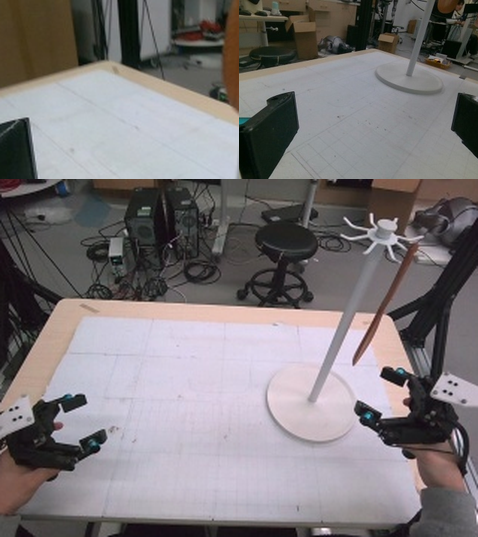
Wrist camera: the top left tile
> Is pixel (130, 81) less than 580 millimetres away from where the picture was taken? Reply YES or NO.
NO.
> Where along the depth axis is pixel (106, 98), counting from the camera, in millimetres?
659 millimetres.
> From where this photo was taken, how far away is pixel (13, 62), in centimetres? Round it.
206 centimetres.
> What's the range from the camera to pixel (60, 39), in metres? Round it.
2.18 metres.
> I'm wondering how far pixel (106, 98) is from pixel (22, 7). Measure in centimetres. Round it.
154 centimetres.
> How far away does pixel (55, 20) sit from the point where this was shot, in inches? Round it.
83 inches.
